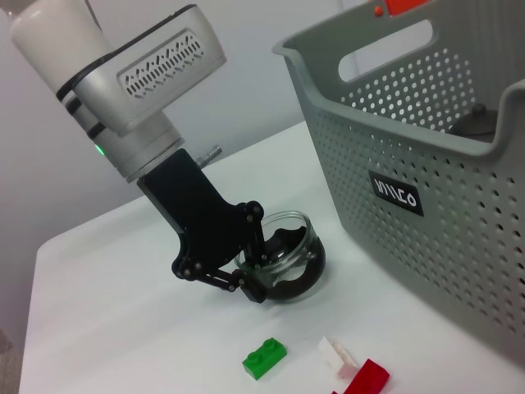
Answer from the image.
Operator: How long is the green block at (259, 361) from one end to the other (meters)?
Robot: 0.032 meters.
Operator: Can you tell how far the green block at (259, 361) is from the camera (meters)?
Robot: 0.371 meters.
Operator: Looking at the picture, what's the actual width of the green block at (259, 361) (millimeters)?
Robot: 17 millimeters.
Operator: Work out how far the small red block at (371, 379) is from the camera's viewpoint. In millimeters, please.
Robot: 324 millimeters.
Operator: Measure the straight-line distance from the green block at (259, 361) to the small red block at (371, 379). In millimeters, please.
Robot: 87 millimeters.
